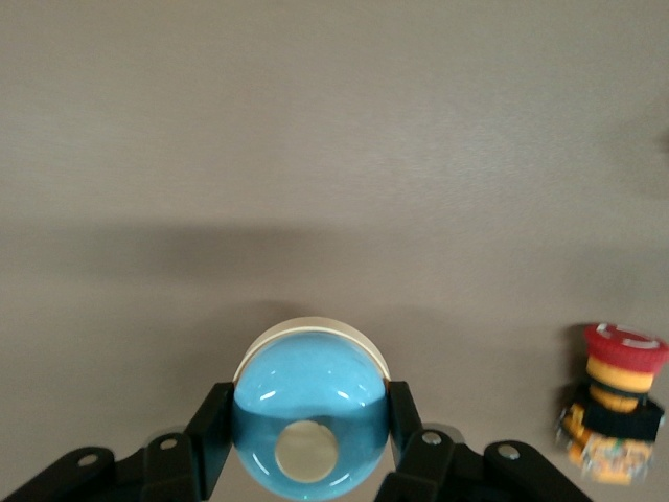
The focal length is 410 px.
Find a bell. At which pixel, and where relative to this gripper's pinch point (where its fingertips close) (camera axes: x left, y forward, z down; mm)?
(310, 424), offset (-3, -41, -7)

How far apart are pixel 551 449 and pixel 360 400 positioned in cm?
17.2

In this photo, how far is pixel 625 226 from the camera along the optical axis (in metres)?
0.220

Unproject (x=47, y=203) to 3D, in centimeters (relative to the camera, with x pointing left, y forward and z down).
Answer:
(15.6, 21.6, -2.7)

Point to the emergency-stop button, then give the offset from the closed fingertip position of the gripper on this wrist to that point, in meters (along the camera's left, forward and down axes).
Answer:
(616, 403), offset (-0.154, 0.041, 0.017)

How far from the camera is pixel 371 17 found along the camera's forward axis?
206mm

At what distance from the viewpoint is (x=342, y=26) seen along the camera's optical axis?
0.679 ft

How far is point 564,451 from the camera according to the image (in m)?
0.235

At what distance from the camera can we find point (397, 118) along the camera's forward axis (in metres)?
0.213

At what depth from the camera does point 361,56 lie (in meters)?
0.209

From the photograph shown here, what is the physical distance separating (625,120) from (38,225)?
0.321 m

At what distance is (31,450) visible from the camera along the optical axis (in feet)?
0.764

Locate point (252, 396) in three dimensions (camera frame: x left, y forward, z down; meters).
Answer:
(0.027, 0.130, 0.047)

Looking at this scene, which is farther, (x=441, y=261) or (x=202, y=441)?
(x=441, y=261)

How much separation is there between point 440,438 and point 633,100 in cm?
21.0

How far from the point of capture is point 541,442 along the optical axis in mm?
234

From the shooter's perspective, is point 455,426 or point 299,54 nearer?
point 299,54

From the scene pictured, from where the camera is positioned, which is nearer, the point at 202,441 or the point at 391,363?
the point at 202,441

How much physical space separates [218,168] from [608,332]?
0.224 metres
